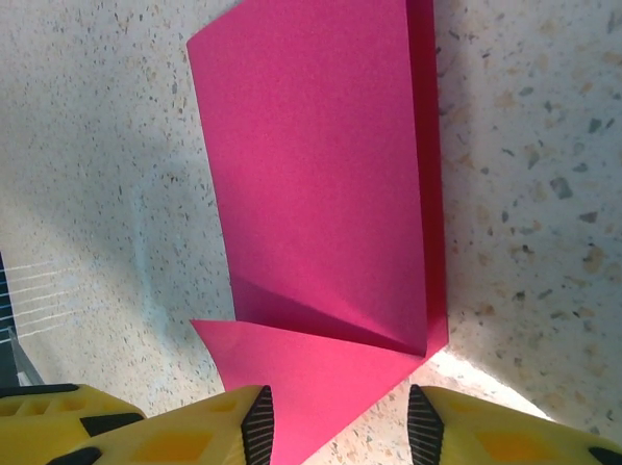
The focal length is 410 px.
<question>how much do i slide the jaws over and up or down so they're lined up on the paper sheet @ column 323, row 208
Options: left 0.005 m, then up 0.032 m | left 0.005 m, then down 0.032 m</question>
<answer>left 0.005 m, then up 0.032 m</answer>
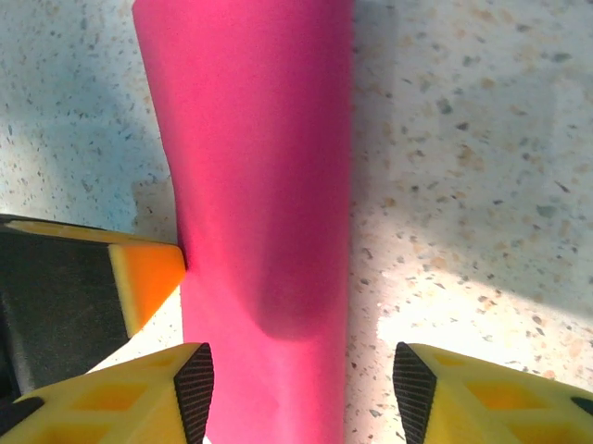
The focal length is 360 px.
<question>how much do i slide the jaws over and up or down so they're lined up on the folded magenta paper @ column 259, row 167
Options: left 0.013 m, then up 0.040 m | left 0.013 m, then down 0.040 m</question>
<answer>left 0.013 m, then up 0.040 m</answer>
